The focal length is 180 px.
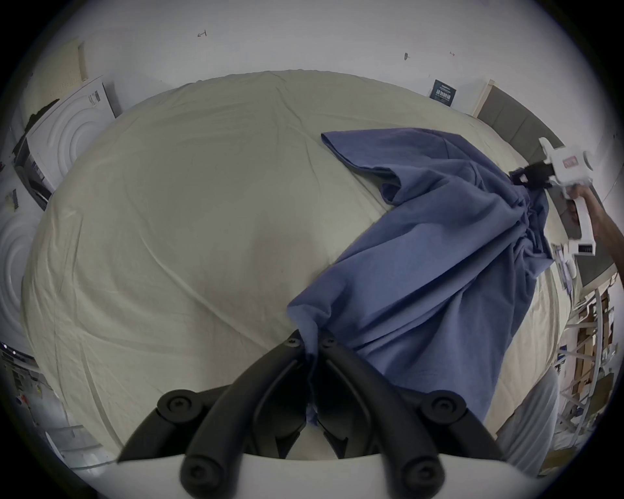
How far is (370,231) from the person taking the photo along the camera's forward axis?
0.511ft

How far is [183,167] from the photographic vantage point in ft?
0.580

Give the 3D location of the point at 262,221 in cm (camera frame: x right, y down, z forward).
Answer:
(-4.2, -2.4, 15.2)

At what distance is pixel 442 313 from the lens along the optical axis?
12.7cm

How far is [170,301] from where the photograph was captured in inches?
4.53

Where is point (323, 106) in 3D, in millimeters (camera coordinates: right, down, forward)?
(20, -268, 276)

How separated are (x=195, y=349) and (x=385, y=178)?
0.240m

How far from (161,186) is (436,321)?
1.033 feet

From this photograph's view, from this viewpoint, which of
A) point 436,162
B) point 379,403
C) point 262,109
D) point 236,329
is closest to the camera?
point 379,403

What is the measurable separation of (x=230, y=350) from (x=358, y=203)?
0.539ft

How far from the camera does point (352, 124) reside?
0.246 metres

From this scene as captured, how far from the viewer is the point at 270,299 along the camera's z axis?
12.6cm

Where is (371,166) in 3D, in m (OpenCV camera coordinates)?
(0.066, -0.093, 0.184)

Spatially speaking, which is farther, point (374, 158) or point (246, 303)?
point (374, 158)

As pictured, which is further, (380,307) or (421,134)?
(421,134)

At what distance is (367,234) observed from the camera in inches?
6.09

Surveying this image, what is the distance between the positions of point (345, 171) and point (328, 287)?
0.132 metres

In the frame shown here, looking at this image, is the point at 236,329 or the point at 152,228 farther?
the point at 152,228

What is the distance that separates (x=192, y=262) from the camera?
0.429ft

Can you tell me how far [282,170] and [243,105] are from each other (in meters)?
0.231

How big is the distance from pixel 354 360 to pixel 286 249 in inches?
3.81

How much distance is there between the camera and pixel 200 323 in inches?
4.42

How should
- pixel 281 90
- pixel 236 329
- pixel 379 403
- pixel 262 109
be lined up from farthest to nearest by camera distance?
pixel 281 90, pixel 262 109, pixel 236 329, pixel 379 403
